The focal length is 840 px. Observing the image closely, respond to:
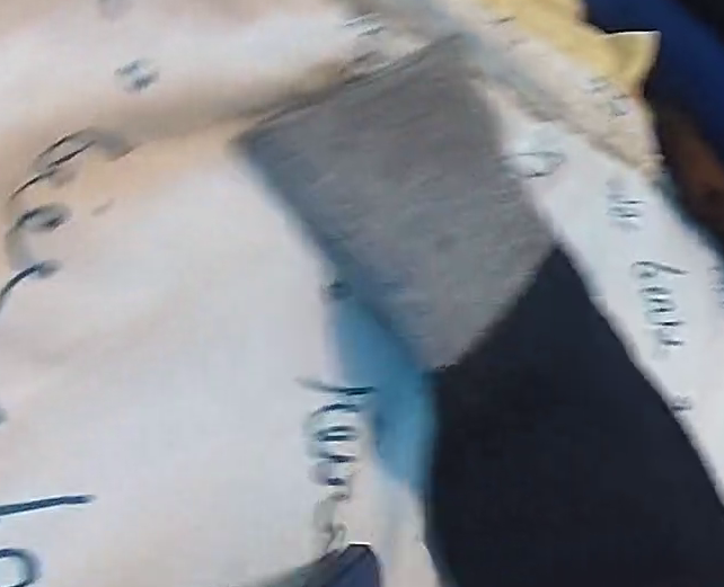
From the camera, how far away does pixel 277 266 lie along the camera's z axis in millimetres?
174

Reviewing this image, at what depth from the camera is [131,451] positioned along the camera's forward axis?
13.9cm

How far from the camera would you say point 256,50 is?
6.69 inches

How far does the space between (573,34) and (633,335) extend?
5.01 inches

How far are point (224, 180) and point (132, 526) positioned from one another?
7.1 centimetres

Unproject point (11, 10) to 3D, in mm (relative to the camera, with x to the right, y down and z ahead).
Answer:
(-59, -46, 124)

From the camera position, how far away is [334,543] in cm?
16.2

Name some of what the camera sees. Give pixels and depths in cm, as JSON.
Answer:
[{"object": "navy sleeve", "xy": [573, 469], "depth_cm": 21.1}]

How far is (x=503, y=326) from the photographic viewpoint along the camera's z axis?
0.211m

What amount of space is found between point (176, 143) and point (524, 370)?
10.6cm

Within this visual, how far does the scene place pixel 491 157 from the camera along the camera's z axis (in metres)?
0.224

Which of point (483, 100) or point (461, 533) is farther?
point (483, 100)

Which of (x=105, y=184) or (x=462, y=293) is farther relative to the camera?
(x=462, y=293)

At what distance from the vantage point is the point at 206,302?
0.523 ft

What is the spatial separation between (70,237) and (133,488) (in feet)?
0.143

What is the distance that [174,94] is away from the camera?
15.2 centimetres

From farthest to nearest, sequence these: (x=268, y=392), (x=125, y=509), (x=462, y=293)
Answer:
(x=462, y=293) → (x=268, y=392) → (x=125, y=509)

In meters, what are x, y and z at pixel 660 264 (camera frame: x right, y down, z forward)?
(0.104, -0.011, 0.281)
